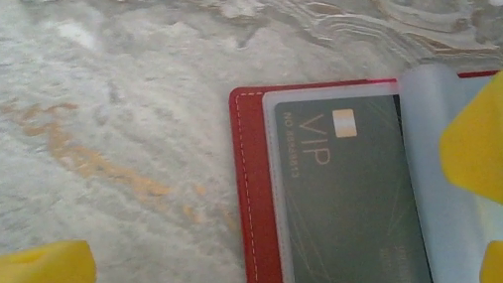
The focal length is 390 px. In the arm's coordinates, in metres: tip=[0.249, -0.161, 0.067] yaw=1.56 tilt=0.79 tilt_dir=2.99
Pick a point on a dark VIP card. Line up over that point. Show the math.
Dark VIP card: pixel (356, 226)
Going straight down, the gripper lands at: (267, 259)
Offset right in the picture ≈ 0.033 m
Offset up in the picture ≈ 0.011 m
Picture right, in the arm's axes = (cos(yaw), sin(yaw)) = (cos(1.56), sin(1.56)) = (0.011, 1.000)
Picture up, in the arm's axes = (-sin(yaw), cos(yaw)) = (-1.000, 0.011)
Move = offset right × picture right + offset up × picture up = 0.033 × (0.011, 1.000) + 0.011 × (-1.000, 0.011) = (-0.011, 0.033) m
Target = tip + move = (0.249, -0.161) + (-0.011, 0.033) = (0.238, -0.128) m
Length of the move = √((-0.011)² + 0.033²) = 0.035 m
Lined up already (within 0.02 m)? 0.035 ≥ 0.02, so no
